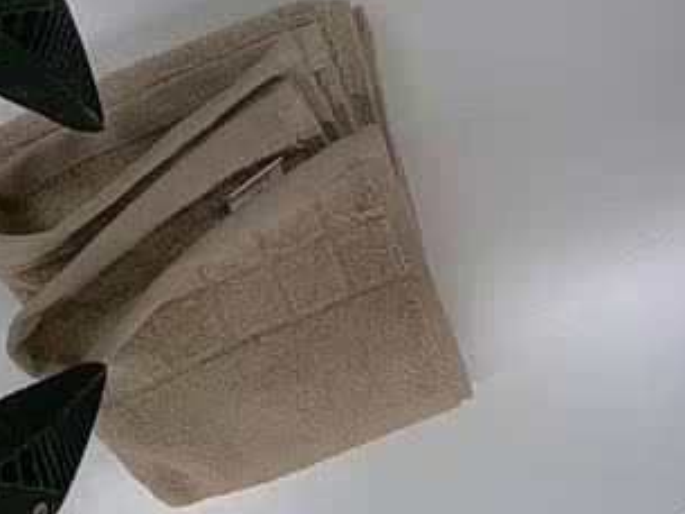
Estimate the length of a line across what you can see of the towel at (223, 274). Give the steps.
Real span ≈ 21.4 cm
Edge pixels: (140, 64), (299, 467)
Apparent span = sqrt((299 - 140)^2 + (467 - 64)^2) = 433 px
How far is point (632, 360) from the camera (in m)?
0.30
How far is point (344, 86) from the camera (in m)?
0.22
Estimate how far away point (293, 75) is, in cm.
21.0
